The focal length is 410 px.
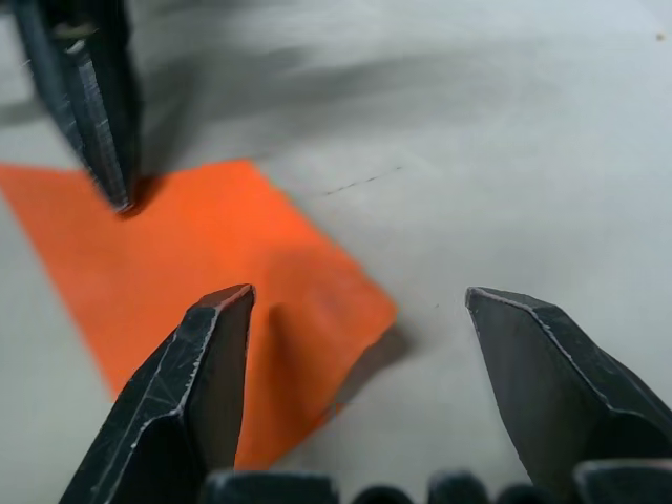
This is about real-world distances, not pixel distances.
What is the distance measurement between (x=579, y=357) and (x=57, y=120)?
0.142m

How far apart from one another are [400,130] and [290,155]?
42mm

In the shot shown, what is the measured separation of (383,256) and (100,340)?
0.268 ft

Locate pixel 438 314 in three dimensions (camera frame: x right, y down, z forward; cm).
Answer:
(2.8, 1.8, 11.4)

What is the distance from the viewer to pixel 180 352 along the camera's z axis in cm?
6.7

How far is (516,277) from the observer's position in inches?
4.82

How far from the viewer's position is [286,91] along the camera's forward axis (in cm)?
16.1

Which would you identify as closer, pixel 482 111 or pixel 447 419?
pixel 447 419

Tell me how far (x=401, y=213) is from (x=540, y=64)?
10.5 cm

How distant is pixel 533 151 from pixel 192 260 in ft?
0.410

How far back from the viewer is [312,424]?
9.7cm

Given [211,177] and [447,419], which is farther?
[211,177]

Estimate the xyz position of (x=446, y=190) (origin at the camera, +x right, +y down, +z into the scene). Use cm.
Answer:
(3.8, -2.0, 14.0)

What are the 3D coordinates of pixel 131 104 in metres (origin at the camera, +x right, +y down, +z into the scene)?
(-0.063, -0.045, 0.126)

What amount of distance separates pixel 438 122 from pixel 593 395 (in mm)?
117

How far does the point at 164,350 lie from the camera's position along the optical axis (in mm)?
69

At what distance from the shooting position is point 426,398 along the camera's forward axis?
0.101 metres

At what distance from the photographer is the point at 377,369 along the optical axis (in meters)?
0.105

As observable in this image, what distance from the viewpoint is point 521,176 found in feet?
0.472

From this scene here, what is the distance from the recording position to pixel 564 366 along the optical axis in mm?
67
